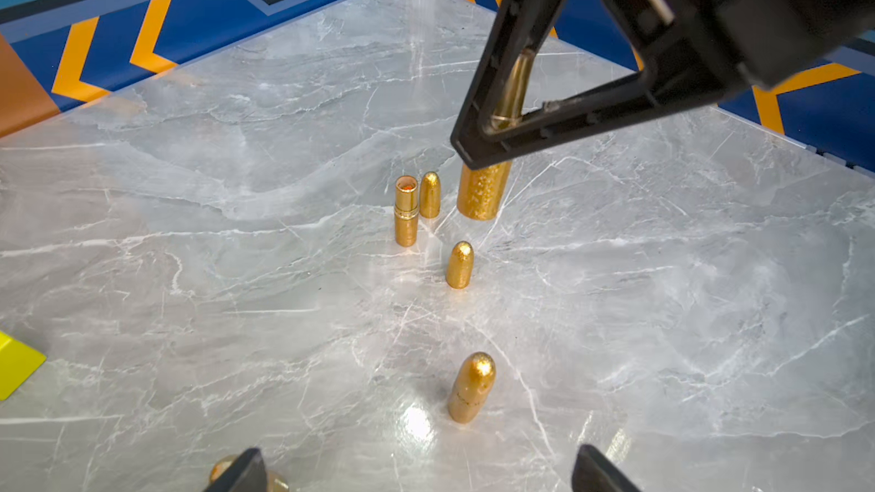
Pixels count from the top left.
Q1. Should the end effector go left or right so it's aligned with the capped gold lipstick?
A) right
B) left
A1. A

Q2. Should the end effector go left or right so it's aligned with the short gold cap?
A) left
B) right
A2. B

Q3. Would moving the gripper 9cm in its pointing direction leave it still before the short gold cap?
A) Yes
B) No
A3. A

Q4. What's the along-axis gap between the gripper tips and the capped gold lipstick?
A) 5.1cm
B) 7.8cm
A4. B

